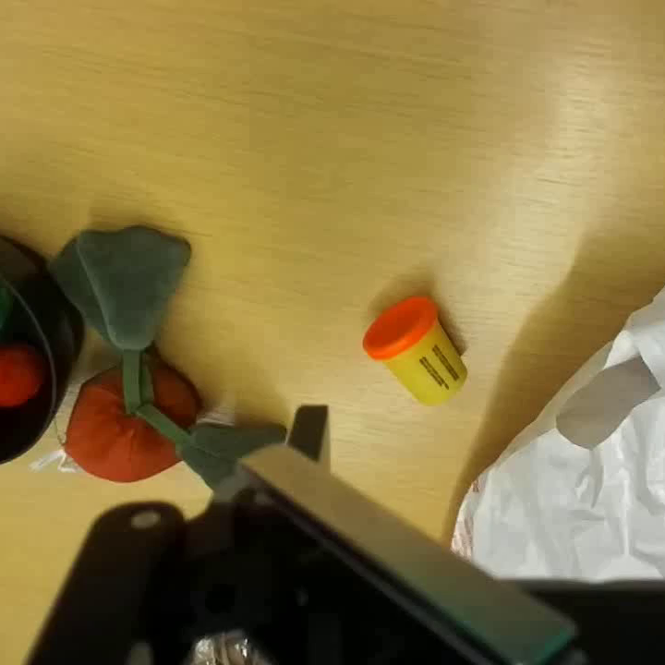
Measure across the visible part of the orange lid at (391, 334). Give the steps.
True span ≈ 5.0 cm
Endpoints: (368, 355), (430, 301)
Apparent span = √((430 − 368)² + (355 − 301)²) = 82 px
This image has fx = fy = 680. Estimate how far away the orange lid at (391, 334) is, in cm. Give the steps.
Depth = focal length × true span / apparent span = 680 × 5.0 / 82 = 41.5 cm
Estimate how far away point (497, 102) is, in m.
0.377
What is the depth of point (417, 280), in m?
0.427
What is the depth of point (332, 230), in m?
0.420
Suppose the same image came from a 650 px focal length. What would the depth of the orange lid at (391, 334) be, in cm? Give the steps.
Depth = focal length × true span / apparent span = 650 × 5.0 / 82 = 39.6 cm
